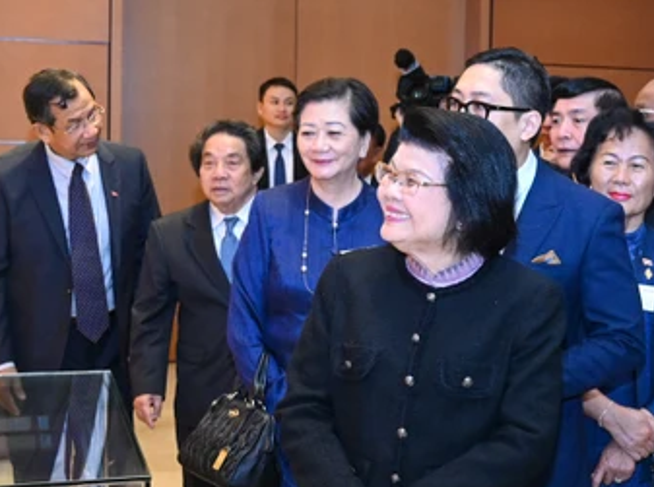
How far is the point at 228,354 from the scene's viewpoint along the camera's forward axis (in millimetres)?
4109

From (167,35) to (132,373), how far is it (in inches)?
209

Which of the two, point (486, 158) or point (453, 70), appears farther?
point (453, 70)

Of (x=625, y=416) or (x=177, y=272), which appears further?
(x=177, y=272)

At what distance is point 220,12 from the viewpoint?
9.27 metres

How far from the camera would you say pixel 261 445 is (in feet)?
9.53

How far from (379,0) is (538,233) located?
6.94m

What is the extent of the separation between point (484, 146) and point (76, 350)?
8.18 feet

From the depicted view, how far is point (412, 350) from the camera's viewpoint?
2276 millimetres

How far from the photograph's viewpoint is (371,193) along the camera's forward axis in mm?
3183

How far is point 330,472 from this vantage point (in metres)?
2.27

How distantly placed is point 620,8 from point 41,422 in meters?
7.75

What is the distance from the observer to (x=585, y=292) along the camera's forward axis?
2772mm

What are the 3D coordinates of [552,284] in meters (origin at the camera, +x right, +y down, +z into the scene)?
(0.39, 0.07, 2.34)

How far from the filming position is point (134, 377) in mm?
4184

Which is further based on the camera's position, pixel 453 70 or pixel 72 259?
pixel 453 70

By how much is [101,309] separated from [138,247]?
268 millimetres

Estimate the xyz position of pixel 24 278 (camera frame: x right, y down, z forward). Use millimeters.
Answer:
(-965, 116, 4462)

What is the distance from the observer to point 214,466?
2.91 metres

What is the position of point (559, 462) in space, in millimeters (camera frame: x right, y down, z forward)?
(473, 446, 2730)

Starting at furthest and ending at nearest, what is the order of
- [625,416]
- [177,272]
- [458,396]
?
1. [177,272]
2. [625,416]
3. [458,396]

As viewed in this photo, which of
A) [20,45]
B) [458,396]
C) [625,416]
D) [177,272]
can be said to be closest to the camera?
[458,396]

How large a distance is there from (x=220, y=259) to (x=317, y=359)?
71.5 inches
